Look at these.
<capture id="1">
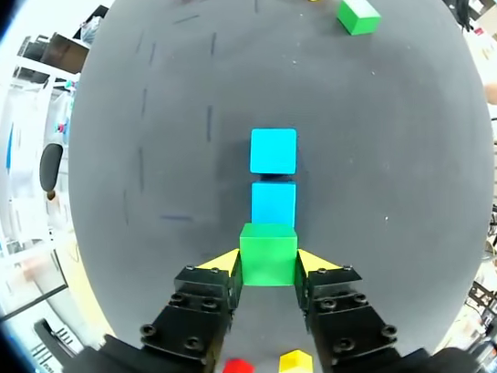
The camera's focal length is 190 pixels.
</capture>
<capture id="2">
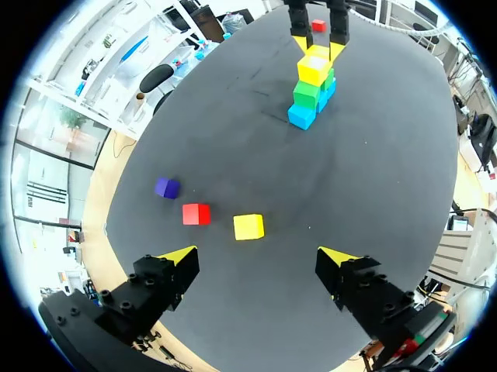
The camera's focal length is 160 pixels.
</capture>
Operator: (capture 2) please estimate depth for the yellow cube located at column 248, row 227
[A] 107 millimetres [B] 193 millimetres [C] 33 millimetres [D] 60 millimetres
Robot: B
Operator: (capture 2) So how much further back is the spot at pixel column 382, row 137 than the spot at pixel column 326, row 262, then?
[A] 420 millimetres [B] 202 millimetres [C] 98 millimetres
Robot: C
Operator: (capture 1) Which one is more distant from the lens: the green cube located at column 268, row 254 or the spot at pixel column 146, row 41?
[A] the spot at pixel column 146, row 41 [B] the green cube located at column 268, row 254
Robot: A
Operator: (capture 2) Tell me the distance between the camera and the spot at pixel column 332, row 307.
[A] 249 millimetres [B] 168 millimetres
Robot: B
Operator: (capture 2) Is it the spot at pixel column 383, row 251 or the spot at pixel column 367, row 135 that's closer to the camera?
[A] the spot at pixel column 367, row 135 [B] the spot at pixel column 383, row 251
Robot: B
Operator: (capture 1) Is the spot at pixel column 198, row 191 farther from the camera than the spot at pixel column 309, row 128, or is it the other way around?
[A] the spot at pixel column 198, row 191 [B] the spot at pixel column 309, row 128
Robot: A
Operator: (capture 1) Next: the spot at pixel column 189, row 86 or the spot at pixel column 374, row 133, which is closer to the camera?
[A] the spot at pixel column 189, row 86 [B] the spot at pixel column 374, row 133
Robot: B
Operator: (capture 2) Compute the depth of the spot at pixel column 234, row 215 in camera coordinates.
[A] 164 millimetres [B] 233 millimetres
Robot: B
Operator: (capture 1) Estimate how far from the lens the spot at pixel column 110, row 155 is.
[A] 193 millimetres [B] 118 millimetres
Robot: A
